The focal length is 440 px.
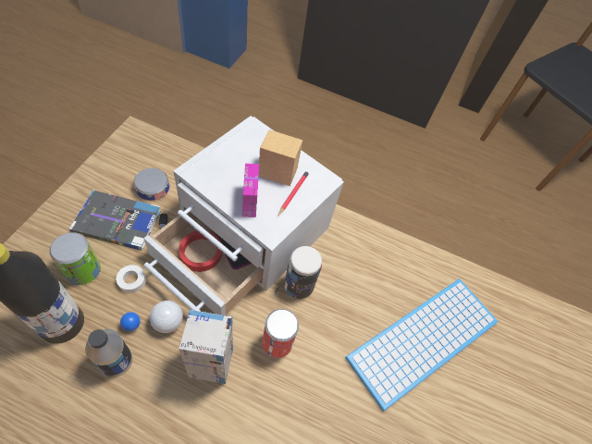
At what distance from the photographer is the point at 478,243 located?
1.974 meters

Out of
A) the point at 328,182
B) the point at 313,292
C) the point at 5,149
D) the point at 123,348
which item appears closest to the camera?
the point at 123,348

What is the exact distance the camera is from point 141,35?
96.66 inches

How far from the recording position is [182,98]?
7.392 ft

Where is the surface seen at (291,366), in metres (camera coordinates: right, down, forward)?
(-0.009, 0.306, 0.930)

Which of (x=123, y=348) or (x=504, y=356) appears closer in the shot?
(x=123, y=348)

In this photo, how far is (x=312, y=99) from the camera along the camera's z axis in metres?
2.361

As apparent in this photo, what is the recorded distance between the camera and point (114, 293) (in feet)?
3.187

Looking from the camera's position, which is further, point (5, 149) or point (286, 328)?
point (5, 149)

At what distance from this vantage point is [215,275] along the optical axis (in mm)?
1004

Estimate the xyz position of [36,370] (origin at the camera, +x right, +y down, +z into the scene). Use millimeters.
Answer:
(-513, 293, 869)

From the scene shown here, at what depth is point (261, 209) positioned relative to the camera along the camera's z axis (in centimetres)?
90.5

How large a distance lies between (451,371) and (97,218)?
885 millimetres

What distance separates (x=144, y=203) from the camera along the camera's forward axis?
108.6 cm

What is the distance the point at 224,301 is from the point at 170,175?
16.65 inches

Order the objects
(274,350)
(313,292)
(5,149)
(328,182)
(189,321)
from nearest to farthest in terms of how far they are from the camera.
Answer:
(189,321) → (274,350) → (328,182) → (313,292) → (5,149)

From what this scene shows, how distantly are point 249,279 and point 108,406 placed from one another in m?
0.363

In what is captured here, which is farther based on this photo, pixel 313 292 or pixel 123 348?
pixel 313 292

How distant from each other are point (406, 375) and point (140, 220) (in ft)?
2.310

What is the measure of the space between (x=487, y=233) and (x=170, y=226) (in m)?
1.538

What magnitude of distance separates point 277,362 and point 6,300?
1.674 ft

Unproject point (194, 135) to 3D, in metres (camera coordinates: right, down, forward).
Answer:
(-0.490, -0.418, 2.127)

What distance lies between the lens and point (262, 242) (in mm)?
863
